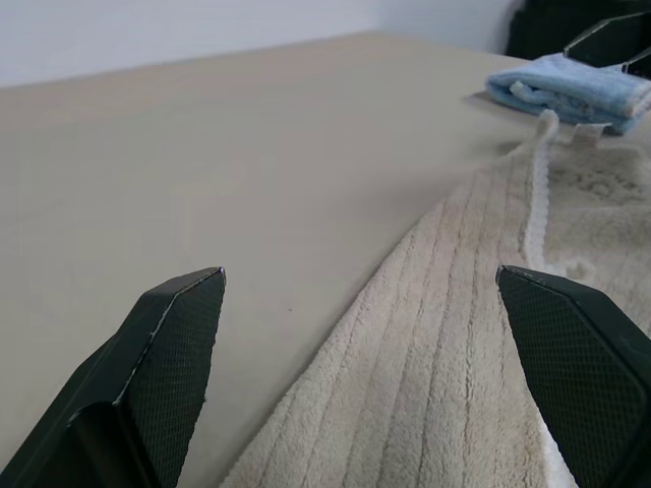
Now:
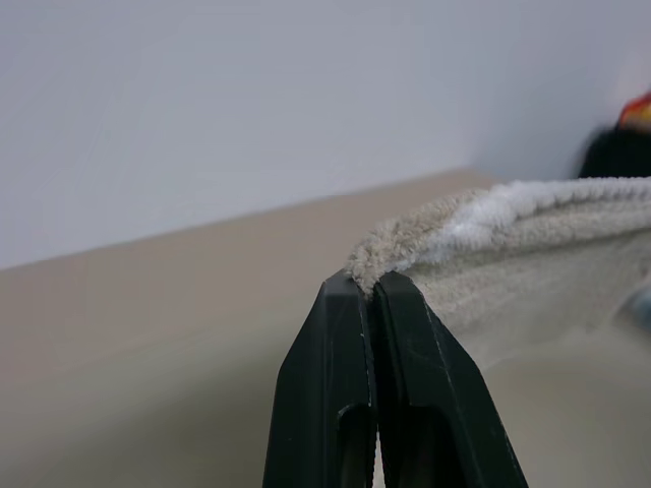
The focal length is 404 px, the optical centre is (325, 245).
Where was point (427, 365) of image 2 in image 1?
on the gripper
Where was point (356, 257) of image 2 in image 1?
moved
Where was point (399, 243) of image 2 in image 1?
moved
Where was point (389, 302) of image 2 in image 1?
on the gripper
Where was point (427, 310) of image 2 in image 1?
on the gripper
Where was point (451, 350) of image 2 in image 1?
on the gripper
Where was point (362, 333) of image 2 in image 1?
on the gripper
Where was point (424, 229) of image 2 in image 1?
moved
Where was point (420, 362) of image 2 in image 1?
on the gripper
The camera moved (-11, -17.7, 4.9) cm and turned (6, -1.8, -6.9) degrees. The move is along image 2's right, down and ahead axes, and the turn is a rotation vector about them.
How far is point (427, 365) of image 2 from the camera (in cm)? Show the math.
In image 1: it moves with the camera, so can't triangulate
Estimated depth ≈ 6.4 cm
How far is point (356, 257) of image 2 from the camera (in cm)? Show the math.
In image 1: it moved, so can't triangulate
Estimated depth ≈ 9.0 cm
